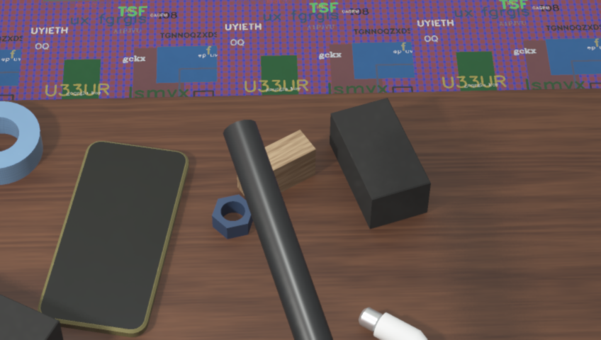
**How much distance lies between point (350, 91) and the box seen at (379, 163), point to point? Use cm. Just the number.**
120.2

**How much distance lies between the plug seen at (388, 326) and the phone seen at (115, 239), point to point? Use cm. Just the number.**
19.9

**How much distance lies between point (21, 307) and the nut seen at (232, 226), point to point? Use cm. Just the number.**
16.1

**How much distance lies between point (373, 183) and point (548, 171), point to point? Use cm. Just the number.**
13.8

